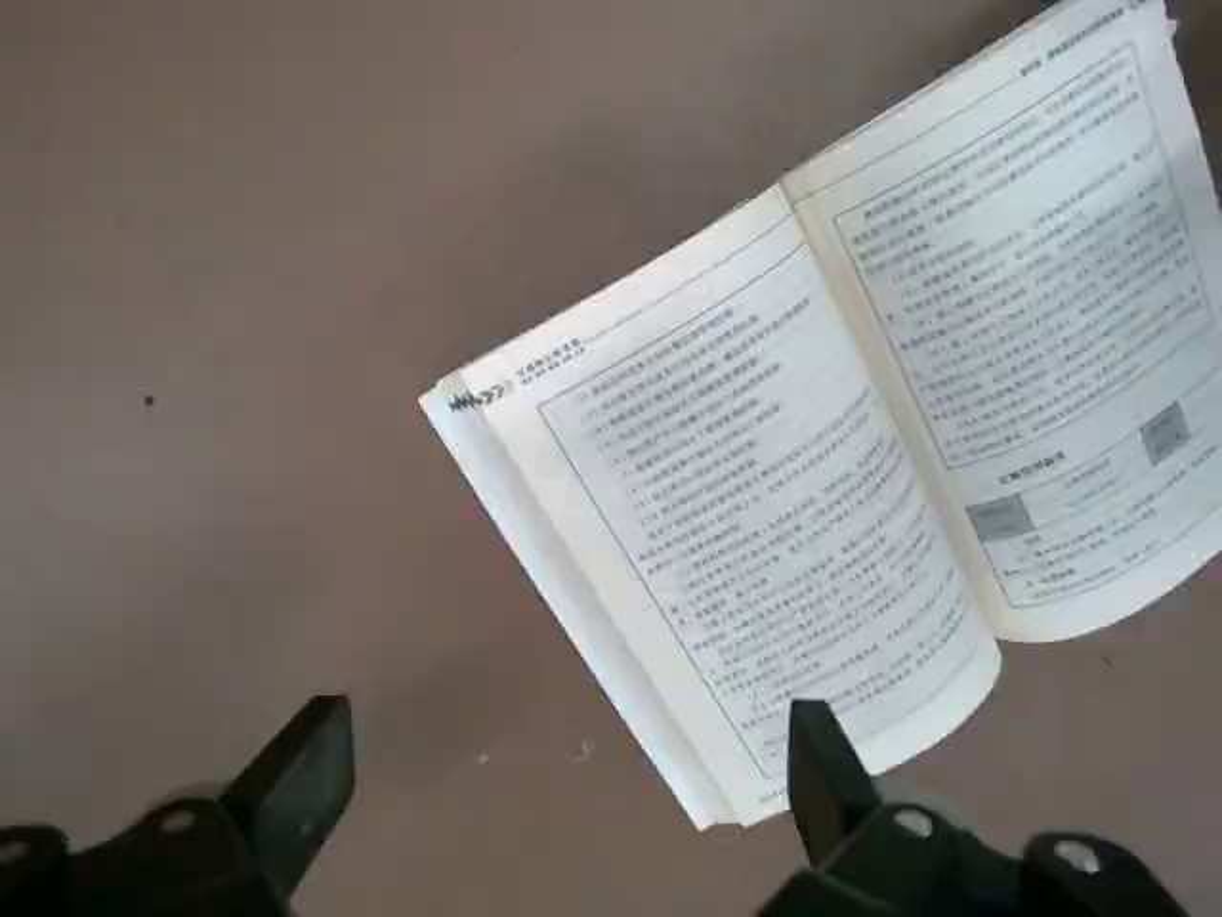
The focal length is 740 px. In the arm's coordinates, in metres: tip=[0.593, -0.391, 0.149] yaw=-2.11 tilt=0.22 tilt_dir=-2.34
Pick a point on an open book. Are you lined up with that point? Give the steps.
Open book: pixel (764, 518)
Where the gripper would land: (520, 532)
Error right in the picture ≈ 0.091 m
Error up in the picture ≈ 0.008 m
Picture right, in the arm's axes = (cos(yaw), sin(yaw)) = (cos(-2.11), sin(-2.11)) = (-0.513, -0.858)
Picture up, in the arm's axes = (-sin(yaw), cos(yaw)) = (0.858, -0.513)
Move = error right × picture right + error up × picture up = 0.091 × (-0.513, -0.858) + 0.008 × (0.858, -0.513) = (-0.040, -0.082) m
Target = tip + move = (0.593, -0.391) + (-0.040, -0.082) = (0.553, -0.473) m
Distance to move = √((-0.040)² + (-0.082)²) = 0.091 m
Lined up (within 0.02 m)? 0.091 ≥ 0.02, so no
